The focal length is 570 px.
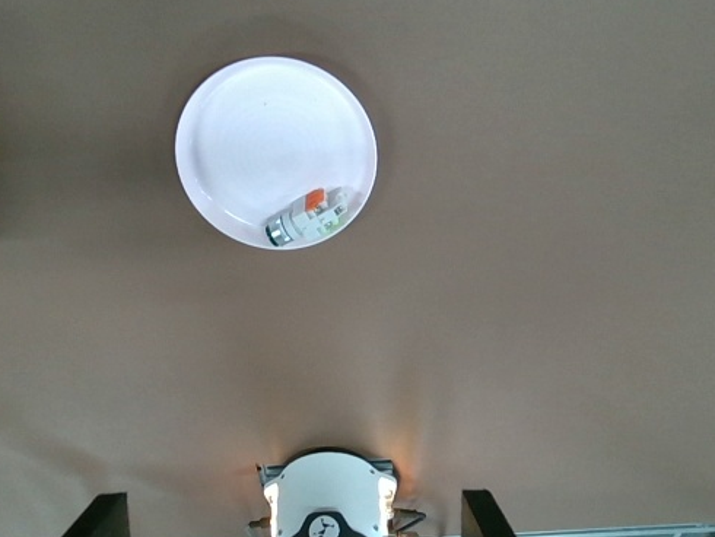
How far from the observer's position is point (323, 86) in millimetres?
497

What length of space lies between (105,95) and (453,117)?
31.2cm

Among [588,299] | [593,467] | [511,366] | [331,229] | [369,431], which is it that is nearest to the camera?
[331,229]

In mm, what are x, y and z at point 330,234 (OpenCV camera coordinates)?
(-27, -33, 559)

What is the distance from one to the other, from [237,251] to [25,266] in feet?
0.752

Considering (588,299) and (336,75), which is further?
(588,299)

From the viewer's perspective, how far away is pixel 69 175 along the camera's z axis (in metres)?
0.536

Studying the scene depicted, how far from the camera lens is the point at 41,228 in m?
0.563

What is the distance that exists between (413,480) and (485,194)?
0.445m

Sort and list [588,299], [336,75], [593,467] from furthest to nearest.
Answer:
[593,467], [588,299], [336,75]

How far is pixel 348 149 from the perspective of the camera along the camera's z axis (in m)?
0.530

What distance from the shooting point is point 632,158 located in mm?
550

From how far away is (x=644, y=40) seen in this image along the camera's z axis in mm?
494

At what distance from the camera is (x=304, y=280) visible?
2.000 feet

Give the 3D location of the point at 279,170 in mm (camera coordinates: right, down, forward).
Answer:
(-75, -93, 539)

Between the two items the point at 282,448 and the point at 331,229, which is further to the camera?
the point at 282,448

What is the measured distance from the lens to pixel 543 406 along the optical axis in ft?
2.377

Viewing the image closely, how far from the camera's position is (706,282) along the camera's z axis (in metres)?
0.631

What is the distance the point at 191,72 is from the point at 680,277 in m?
0.544

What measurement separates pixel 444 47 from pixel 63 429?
0.653 metres

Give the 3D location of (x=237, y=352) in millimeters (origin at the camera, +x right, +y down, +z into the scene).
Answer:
(-143, 100, 659)

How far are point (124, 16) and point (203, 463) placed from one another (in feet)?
1.852

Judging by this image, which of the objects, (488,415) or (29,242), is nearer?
(29,242)
